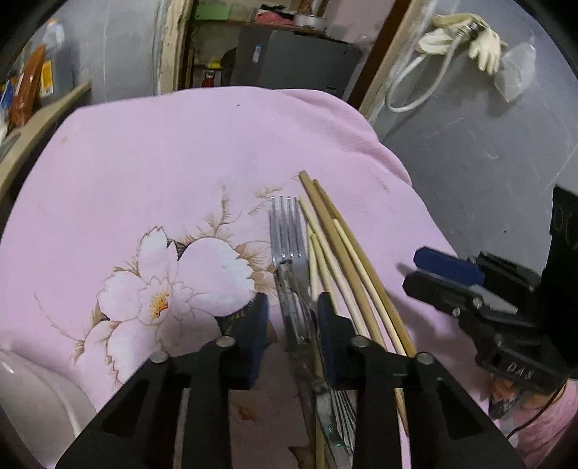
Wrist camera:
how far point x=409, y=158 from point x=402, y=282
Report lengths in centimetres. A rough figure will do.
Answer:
around 76 cm
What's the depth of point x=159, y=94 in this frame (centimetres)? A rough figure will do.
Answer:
around 42 cm
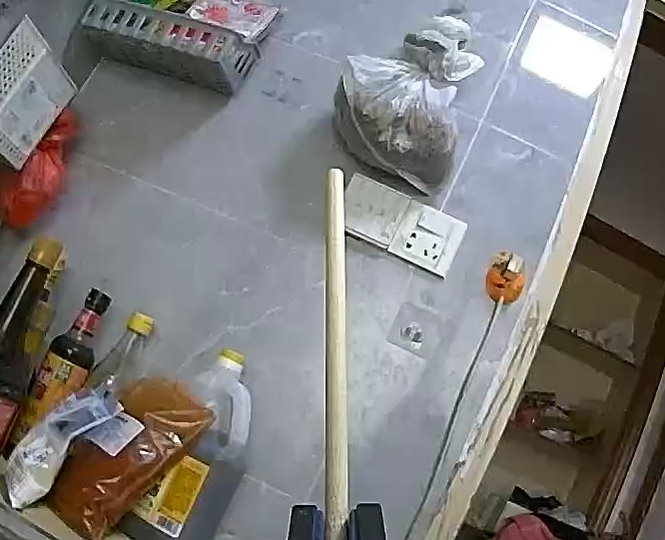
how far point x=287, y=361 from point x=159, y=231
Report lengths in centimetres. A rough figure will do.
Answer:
around 25 cm
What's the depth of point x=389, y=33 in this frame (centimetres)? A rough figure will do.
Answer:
around 92 cm
